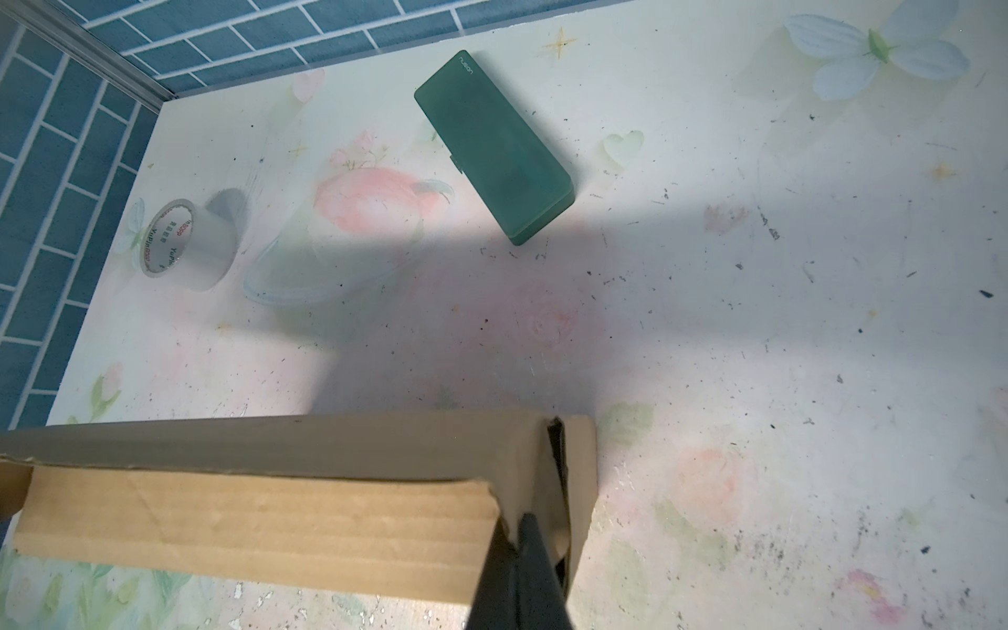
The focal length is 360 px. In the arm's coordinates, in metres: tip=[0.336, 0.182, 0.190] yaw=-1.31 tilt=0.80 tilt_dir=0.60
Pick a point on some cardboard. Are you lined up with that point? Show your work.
Cardboard: at (358, 504)
Spot straight below the gripper: (508, 533)
Error right in the image ≈ -0.032 m
Error up in the image ≈ 0.009 m
Image right, in the arm's axes = (cos(yaw), sin(yaw)) = (cos(-1.31), sin(-1.31)) = (0.258, -0.966)
Image up, in the arm's axes = (-sin(yaw), cos(yaw)) = (0.966, 0.258)
Move = error right · image right + error up · image up = -0.032 · (0.258, -0.966) + 0.009 · (0.966, 0.258) = (0.000, 0.033) m
Target = tip + move = (0.336, 0.182) + (0.000, 0.033) = (0.336, 0.215) m
Length of the move = √(0.000² + 0.033²) = 0.033 m
Lined up (within 0.02 m)? 0.033 ≥ 0.02, so no
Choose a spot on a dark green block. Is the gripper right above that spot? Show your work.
Dark green block: at (523, 185)
Spot straight below the gripper: (508, 533)
Error right in the image ≈ -0.038 m (measured parallel to the ground, though from here the point appears right of the landing spot)
Error up in the image ≈ 0.217 m
Image right, in the arm's axes = (cos(yaw), sin(yaw)) = (cos(-1.31), sin(-1.31)) = (0.258, -0.966)
Image up, in the arm's axes = (-sin(yaw), cos(yaw)) = (0.966, 0.258)
Move = error right · image right + error up · image up = -0.038 · (0.258, -0.966) + 0.217 · (0.966, 0.258) = (0.200, 0.093) m
Target = tip + move = (0.336, 0.182) + (0.200, 0.093) = (0.536, 0.275) m
Length of the move = √(0.200² + 0.093²) = 0.221 m
Lined up (within 0.02 m)? 0.221 ≥ 0.02, so no
